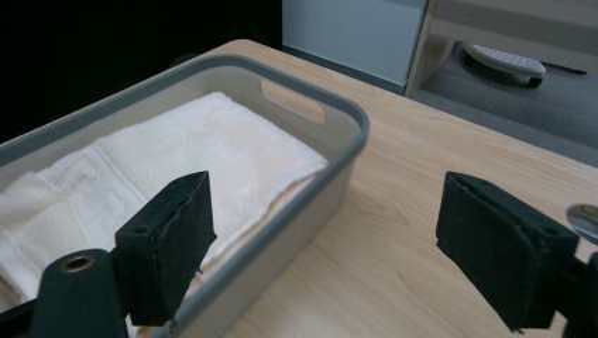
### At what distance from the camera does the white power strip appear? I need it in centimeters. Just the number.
148.6

